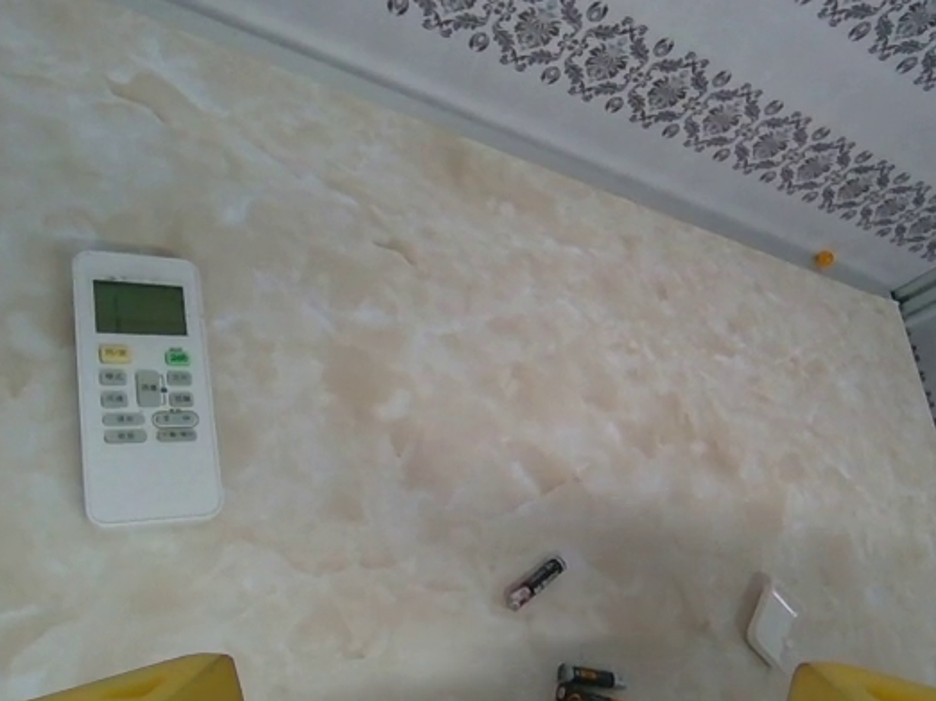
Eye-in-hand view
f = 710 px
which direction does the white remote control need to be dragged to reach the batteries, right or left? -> right
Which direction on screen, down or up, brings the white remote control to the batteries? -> down
